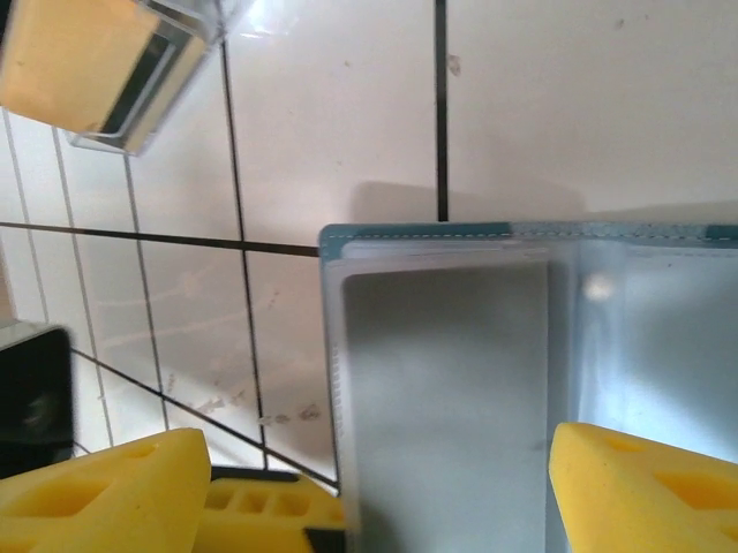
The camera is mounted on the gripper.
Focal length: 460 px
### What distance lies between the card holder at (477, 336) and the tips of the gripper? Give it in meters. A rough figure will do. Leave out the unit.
0.04

